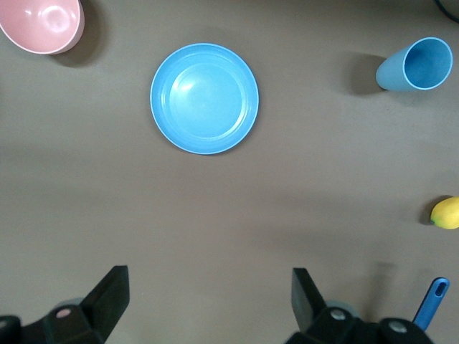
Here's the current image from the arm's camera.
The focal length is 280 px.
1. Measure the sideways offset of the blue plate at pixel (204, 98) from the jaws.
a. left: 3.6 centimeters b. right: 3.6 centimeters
a. left: 3.6 centimeters
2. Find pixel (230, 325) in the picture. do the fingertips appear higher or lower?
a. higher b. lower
a. higher
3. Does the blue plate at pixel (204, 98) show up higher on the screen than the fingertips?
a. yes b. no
a. yes
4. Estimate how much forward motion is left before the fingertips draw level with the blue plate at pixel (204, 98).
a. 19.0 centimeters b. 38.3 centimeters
b. 38.3 centimeters
